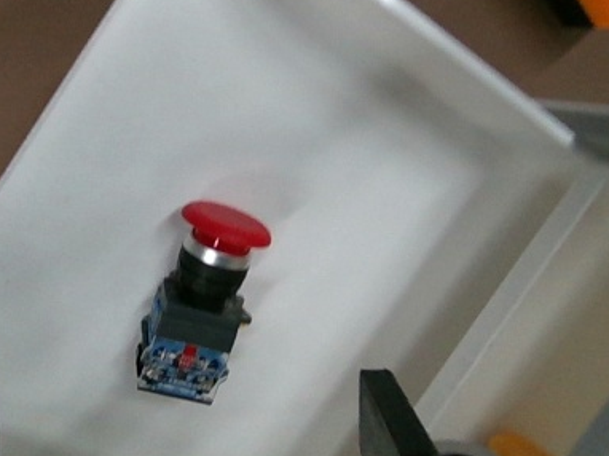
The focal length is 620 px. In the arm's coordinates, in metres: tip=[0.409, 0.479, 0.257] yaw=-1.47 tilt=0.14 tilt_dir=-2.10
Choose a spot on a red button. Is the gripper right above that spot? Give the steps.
Red button: pixel (211, 292)
Spot straight below the gripper: (162, 243)
Gap right in the picture ≈ 0.019 m
Gap up in the picture ≈ -0.015 m
Picture right, in the arm's axes = (cos(yaw), sin(yaw)) = (cos(-1.47), sin(-1.47)) = (0.101, -0.995)
Picture up, in the arm's axes = (-sin(yaw), cos(yaw)) = (0.995, 0.101)
Move = gap right × picture right + gap up × picture up = 0.019 × (0.101, -0.995) + (-0.015) × (0.995, 0.101) = (-0.013, -0.020) m
Target = tip + move = (0.409, 0.479) + (-0.013, -0.020) = (0.396, 0.459) m
Length of the move = √((-0.013)² + (-0.020)²) = 0.024 m
Lined up (within 0.02 m)? 0.024 ≥ 0.02, so no
